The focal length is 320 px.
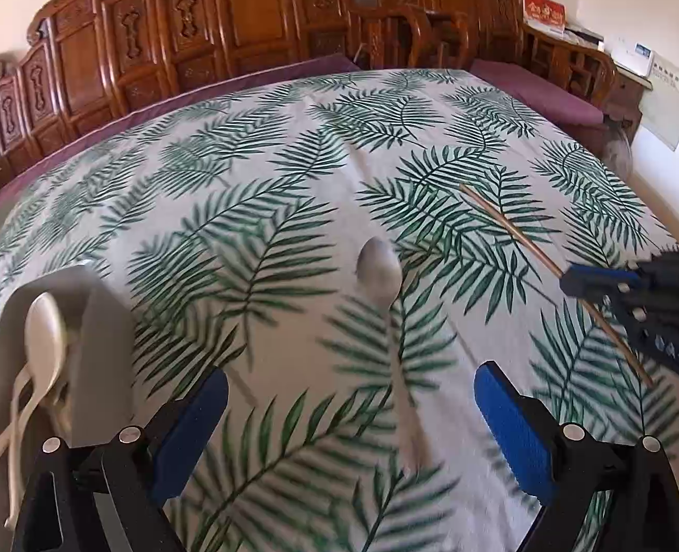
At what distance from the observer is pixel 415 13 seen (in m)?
0.506

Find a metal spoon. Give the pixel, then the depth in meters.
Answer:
(384, 284), 0.203 meters

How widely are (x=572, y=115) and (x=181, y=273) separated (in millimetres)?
1080

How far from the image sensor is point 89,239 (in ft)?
0.848

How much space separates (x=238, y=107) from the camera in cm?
42.3

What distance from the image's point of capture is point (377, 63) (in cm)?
78.1

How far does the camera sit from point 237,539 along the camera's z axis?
11.2 cm

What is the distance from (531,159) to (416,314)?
260 millimetres

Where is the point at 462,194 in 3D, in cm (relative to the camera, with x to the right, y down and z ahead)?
(10.7, -7.2, 25.8)

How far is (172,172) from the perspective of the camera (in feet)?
1.038

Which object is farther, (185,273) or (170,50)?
(170,50)

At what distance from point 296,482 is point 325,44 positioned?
4.055 ft

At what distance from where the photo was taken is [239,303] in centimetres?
20.1

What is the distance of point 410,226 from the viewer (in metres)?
0.237

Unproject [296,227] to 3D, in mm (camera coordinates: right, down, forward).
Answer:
(-33, -37, 238)

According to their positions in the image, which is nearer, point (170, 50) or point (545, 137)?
point (545, 137)

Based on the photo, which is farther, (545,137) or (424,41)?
(424,41)

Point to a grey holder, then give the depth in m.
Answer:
[104, 341], 0.148 m

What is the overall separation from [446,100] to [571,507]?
498mm
